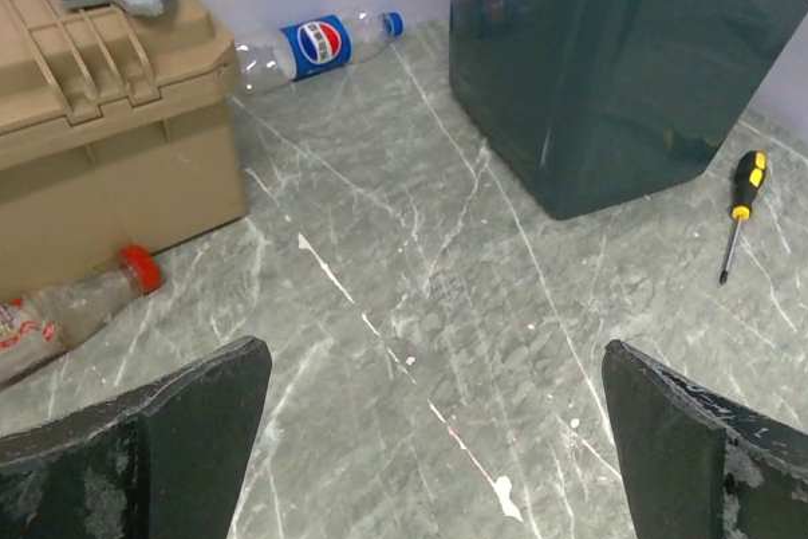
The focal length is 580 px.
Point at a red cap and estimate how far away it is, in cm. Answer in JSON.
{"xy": [138, 260], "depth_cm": 47.6}
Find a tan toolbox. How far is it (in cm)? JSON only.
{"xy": [67, 160], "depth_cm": 40.1}
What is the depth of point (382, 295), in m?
0.522
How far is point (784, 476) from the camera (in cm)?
6.6
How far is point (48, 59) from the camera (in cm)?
35.3
